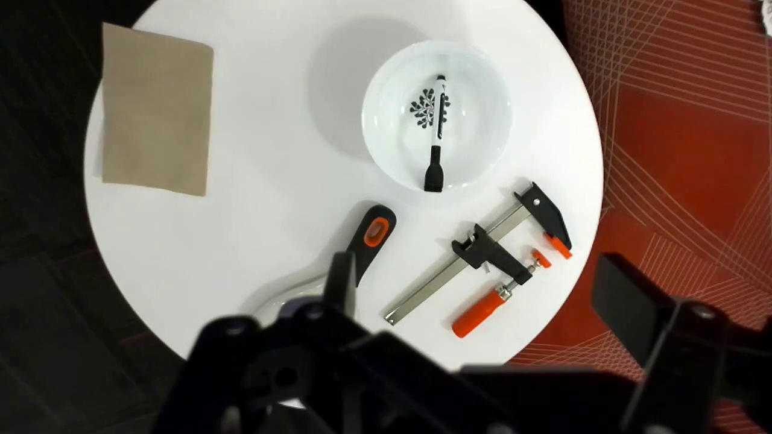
teleop here, will the white bowl fit between the pads at 32 cm open?
yes
Compute the norm of the vector from the red handle seen at x=480, y=314 to the white bowl seen at x=483, y=132. I need it in centimetres.
24.1 cm
Of the red handle and the marker, which one is farther from the camera?
the red handle
how far away is the round white table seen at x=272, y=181 from the camera in this shot
I need it in centimetres.
50.0 cm
